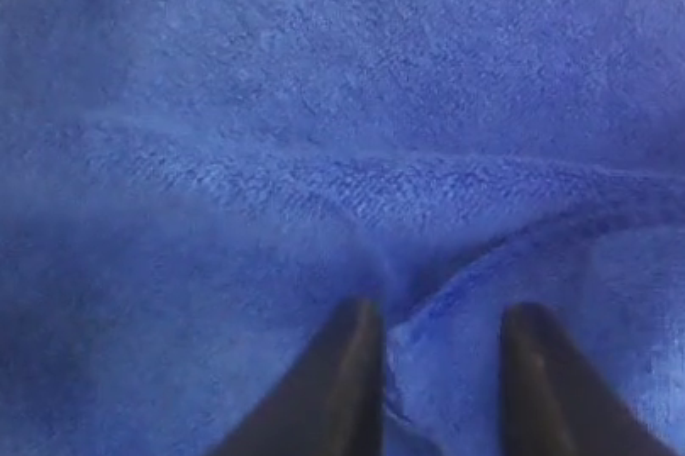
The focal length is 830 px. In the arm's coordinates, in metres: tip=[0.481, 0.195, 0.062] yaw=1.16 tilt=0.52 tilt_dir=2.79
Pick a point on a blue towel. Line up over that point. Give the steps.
Blue towel: pixel (450, 48)
Spot straight below the gripper: (438, 347)
Gap right in the image ≈ 0.001 m
Gap up in the image ≈ 0.059 m
Image right, in the arm's axes = (cos(yaw), sin(yaw)) = (cos(1.16), sin(1.16)) = (0.399, 0.917)
Image up, in the arm's axes = (-sin(yaw), cos(yaw)) = (-0.917, 0.399)
Move = gap right × image right + gap up × image up = 0.001 × (0.399, 0.917) + 0.059 × (-0.917, 0.399) = (-0.054, 0.024) m
New position = tip + move = (0.481, 0.195) + (-0.054, 0.024) = (0.427, 0.219) m
Distance to move = √((-0.054)² + 0.024²) = 0.059 m
Lined up before moving (within 0.02 m)? 0.059 ≥ 0.02, so no
